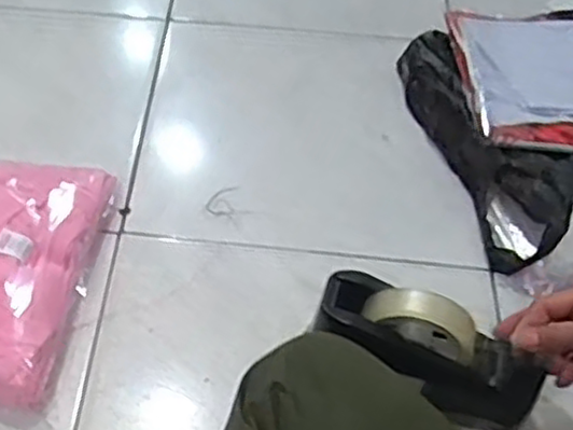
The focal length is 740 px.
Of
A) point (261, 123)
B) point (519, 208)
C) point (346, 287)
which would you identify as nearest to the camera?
point (346, 287)

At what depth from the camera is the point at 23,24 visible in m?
1.025

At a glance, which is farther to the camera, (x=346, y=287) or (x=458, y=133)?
(x=458, y=133)

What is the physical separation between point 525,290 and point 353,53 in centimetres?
38.9

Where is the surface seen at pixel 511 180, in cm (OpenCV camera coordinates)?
(23.7, -3.5, 84.6)

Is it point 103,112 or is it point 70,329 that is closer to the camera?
point 70,329

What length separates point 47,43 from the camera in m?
1.017

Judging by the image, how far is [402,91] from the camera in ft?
3.168

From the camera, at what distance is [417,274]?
2.629 ft

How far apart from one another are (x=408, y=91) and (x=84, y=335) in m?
0.510

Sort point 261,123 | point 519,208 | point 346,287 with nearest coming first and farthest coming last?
point 346,287
point 519,208
point 261,123

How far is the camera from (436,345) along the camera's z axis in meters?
0.645

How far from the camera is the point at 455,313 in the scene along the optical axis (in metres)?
0.633

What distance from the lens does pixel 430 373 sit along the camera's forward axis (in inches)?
25.78

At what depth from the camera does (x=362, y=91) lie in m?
0.962

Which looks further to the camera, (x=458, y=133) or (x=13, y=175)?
(x=458, y=133)

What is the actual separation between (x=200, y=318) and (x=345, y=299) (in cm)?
16.8

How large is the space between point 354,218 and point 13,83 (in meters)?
0.486

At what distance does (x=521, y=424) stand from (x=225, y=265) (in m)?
0.321

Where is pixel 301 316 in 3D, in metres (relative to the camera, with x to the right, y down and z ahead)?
(0.013, 0.102, 0.749)

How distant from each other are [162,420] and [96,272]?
17.3cm

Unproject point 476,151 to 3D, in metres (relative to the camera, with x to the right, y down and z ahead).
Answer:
(0.207, -0.069, 0.872)

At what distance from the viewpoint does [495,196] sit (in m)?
0.847
